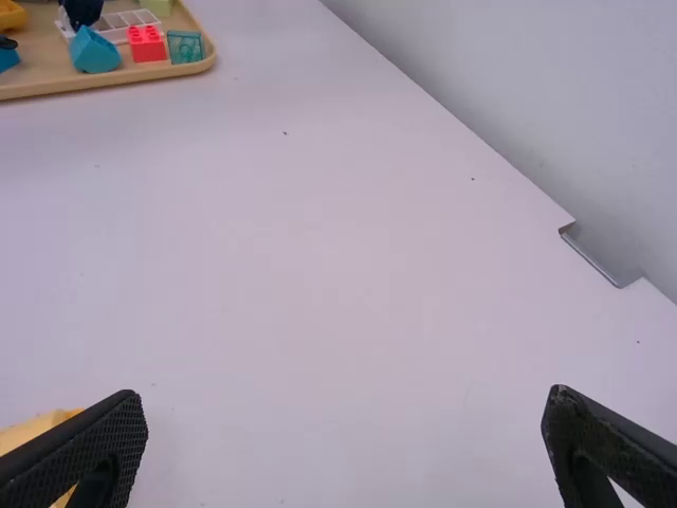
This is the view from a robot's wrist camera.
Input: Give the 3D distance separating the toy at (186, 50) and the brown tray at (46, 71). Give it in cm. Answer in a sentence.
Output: The toy at (186, 50) and the brown tray at (46, 71) are 13.1 cm apart.
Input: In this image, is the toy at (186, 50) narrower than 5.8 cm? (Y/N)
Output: Y
